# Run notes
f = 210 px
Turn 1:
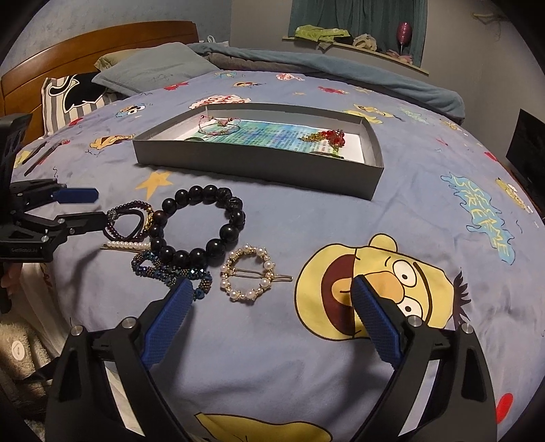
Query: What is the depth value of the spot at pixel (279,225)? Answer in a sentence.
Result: Relative to the camera, the spot at pixel (279,225) sits at a depth of 15.8 cm.
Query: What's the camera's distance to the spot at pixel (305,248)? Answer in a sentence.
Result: From the look of it, the spot at pixel (305,248) is 14.4 cm from the camera.
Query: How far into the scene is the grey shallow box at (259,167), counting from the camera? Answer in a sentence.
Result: The grey shallow box at (259,167) appears at a camera distance of 18.8 cm.
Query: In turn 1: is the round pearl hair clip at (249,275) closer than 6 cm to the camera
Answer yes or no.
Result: No
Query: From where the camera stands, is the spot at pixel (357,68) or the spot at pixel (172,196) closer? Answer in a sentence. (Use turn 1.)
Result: In the depth comparison of the spot at pixel (357,68) and the spot at pixel (172,196), the closer one is the spot at pixel (172,196).
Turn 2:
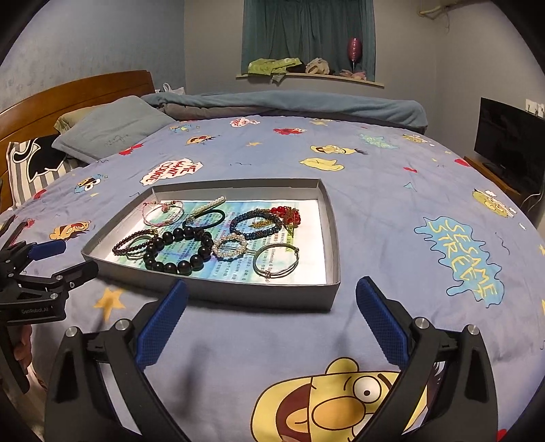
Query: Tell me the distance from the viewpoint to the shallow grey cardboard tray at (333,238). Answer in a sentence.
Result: From the viewpoint of this photo, the shallow grey cardboard tray at (333,238) is 18.8 cm away.
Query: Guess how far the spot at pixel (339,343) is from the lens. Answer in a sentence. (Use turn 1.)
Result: The z-distance from the camera to the spot at pixel (339,343) is 10.1 cm.
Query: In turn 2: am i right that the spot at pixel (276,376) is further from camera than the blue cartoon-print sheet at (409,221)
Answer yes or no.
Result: No
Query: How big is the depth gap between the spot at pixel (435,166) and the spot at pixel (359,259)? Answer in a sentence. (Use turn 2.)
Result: How much farther the spot at pixel (435,166) is than the spot at pixel (359,259) from the camera: 25.1 cm.
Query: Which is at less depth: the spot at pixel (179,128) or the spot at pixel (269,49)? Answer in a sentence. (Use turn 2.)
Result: Weighing the spot at pixel (179,128) against the spot at pixel (269,49) for camera distance, the nearer is the spot at pixel (179,128).
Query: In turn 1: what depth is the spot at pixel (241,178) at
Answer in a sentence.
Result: Relative to the camera, the spot at pixel (241,178) sits at a depth of 20.0 cm.
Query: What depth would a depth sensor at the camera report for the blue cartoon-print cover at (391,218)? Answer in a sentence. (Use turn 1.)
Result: The camera sees the blue cartoon-print cover at (391,218) at a depth of 15.2 cm.
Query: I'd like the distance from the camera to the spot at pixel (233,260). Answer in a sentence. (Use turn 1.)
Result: The range from the camera to the spot at pixel (233,260) is 14.4 cm.
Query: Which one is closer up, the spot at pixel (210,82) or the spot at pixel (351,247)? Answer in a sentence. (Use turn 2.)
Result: Between the spot at pixel (210,82) and the spot at pixel (351,247), the lens is nearest to the spot at pixel (351,247).
